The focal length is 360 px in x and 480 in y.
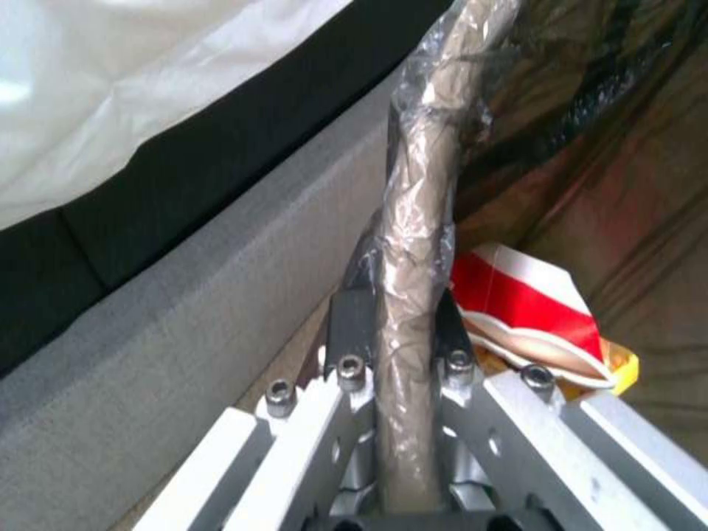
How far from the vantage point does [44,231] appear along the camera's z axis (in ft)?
0.86

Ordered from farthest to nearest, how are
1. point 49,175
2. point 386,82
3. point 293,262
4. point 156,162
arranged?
point 386,82
point 293,262
point 156,162
point 49,175

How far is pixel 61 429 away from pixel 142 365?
6.9 centimetres

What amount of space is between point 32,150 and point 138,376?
19.8 centimetres

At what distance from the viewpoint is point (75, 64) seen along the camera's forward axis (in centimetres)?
19.1

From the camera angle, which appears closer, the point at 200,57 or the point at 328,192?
the point at 200,57

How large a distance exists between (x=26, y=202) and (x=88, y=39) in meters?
0.08

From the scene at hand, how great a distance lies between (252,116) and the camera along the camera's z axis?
374 mm

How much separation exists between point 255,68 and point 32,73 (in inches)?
5.79

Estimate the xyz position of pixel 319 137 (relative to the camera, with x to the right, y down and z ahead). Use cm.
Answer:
(-4.4, -13.3, 48.8)

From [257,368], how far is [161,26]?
34.0 cm

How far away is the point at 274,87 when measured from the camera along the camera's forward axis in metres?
0.38

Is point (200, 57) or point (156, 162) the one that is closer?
point (200, 57)

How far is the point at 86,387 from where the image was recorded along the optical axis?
306mm

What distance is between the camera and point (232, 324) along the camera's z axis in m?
0.42

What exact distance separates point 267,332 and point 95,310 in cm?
20.0

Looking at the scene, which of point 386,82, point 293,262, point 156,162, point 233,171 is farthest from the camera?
point 386,82

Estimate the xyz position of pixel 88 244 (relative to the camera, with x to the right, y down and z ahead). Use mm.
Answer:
(-213, -14, 289)

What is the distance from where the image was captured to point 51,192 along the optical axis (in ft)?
0.71

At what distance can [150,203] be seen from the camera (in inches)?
12.55

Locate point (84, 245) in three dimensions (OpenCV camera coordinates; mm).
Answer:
(-214, -14, 286)

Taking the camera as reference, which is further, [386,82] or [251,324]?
[386,82]

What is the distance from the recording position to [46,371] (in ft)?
0.95
